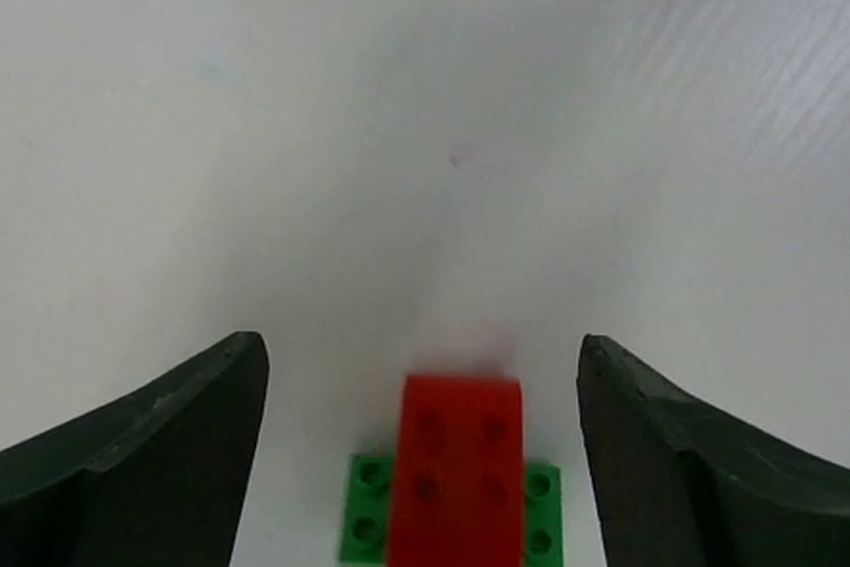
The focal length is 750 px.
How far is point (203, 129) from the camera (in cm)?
20.0
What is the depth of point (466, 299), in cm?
21.4
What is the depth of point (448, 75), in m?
0.194
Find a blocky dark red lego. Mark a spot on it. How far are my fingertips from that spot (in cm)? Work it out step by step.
Where the fingertips would meet: pixel (418, 349), depth ≈ 14.9 cm
Blocky dark red lego: pixel (456, 485), depth ≈ 19.2 cm
Ahead = object depth - fingertip depth = 19.2 - 14.9 = 4.3 cm
Right of the fingertips ≈ 0.8 cm
Down from the fingertips ≈ 4.0 cm
Distance = √(ahead² + right² + down²) = √(4.3² + 0.8² + 4.0²) = 5.9 cm
